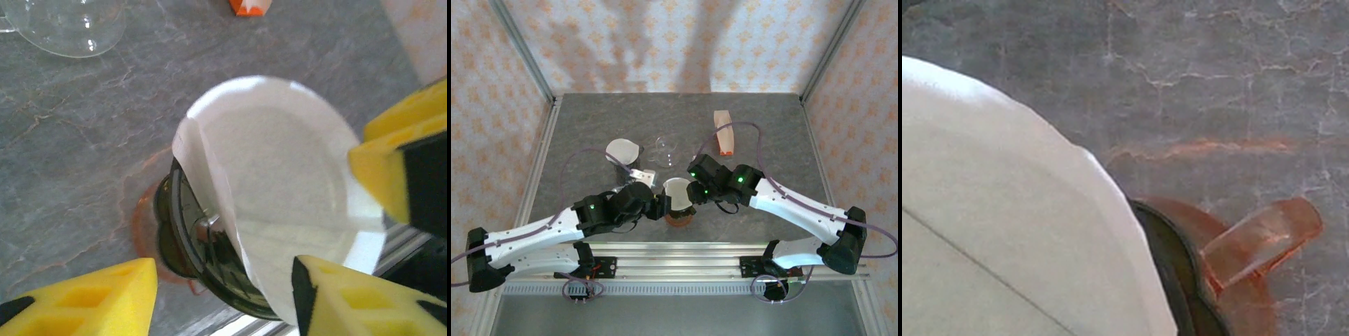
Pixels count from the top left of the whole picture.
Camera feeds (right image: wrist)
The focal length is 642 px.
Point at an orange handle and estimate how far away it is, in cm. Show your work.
Position in the image: (1257, 246)
Edge pixels: (1247, 217), (1274, 268)
Size in the image = √((1274 − 1247)² + (268 − 217)²) = 58 px
Actual size ≈ 1.8 cm
Distance from the camera = focal length × actual size ÷ size in the image = 642 × 1.8 ÷ 58 = 19.9 cm
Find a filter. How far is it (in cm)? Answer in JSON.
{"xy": [910, 315], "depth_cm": 13.5}
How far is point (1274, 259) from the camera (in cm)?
19.6
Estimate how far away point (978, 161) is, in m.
0.113
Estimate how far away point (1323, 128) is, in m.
0.260
